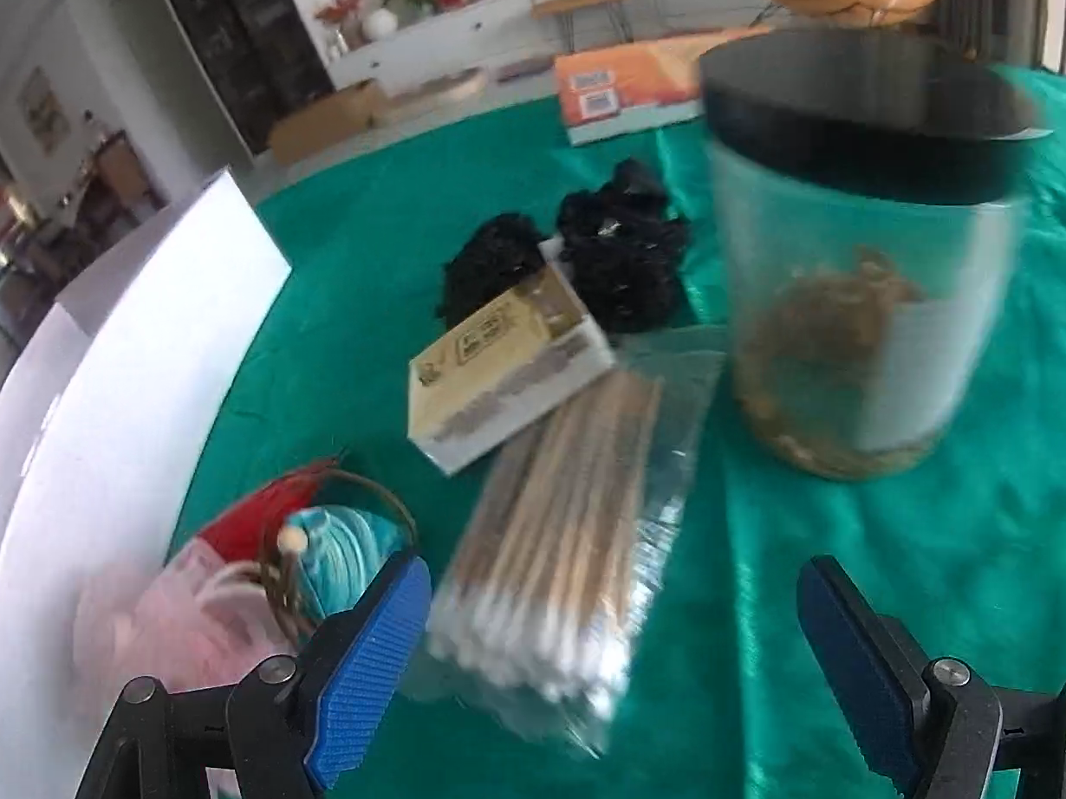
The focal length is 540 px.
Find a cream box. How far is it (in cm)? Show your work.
Position in the image: (505, 372)
Endpoints: (408, 433), (587, 311)
Size in pixels = sqrt((587 - 408)^2 + (433 - 311)^2) = 217 px
Physical size ≈ 7.7 cm
Distance = focal length * physical size / size in pixels = 540 * 7.7 / 217 = 19.2 cm
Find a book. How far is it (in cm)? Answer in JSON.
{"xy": [623, 89], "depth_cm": 34.2}
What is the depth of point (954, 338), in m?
0.115
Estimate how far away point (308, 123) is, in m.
2.151
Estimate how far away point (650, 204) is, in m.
0.229
